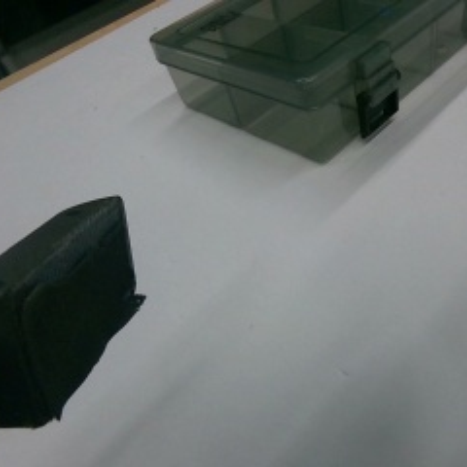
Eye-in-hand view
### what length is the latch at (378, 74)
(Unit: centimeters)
Around 4.0 cm long.

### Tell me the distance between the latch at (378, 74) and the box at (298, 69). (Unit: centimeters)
Roughly 3.9 cm.

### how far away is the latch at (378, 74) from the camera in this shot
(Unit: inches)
Roughly 7.7 in from the viewpoint.

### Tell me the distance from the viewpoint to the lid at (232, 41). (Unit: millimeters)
Roughly 234 mm.

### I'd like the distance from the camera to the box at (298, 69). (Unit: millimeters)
184 mm, roughly.

